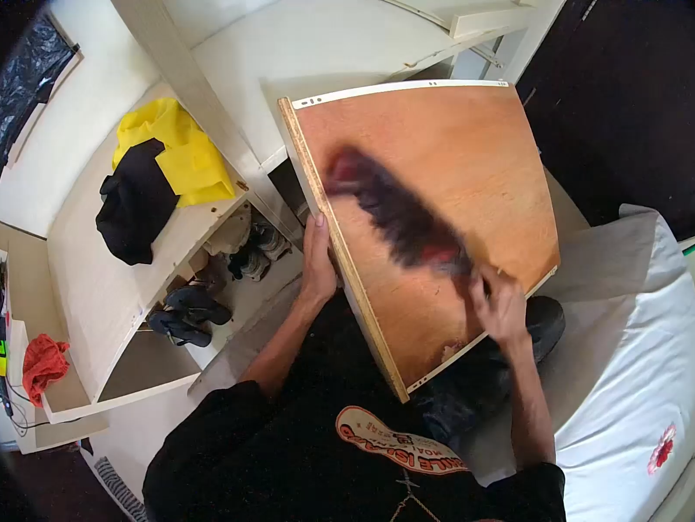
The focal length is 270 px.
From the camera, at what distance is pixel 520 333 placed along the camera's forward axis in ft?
0.998

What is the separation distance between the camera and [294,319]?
32.9cm

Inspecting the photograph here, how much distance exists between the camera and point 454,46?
0.385 metres

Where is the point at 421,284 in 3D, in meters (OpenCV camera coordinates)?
(0.102, 0.032, 0.357)

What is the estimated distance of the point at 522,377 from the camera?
28.8 cm

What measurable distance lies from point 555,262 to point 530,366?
0.325m

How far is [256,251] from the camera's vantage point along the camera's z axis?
80.0cm

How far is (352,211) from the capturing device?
1.042 feet

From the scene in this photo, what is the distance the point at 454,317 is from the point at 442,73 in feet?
1.656

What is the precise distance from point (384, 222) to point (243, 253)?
0.587 m

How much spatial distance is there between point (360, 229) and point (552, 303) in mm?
430

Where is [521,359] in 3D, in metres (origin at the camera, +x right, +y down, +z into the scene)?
(0.238, 0.138, 0.295)

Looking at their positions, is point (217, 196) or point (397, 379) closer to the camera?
point (217, 196)

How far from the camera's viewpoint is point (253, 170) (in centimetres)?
33.4

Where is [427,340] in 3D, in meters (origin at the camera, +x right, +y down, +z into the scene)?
(0.117, 0.117, 0.370)

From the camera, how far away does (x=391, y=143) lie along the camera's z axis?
12.97 inches

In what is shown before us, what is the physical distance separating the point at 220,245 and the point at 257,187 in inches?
15.55

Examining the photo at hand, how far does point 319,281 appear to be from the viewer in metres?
0.323

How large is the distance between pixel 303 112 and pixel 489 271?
318mm
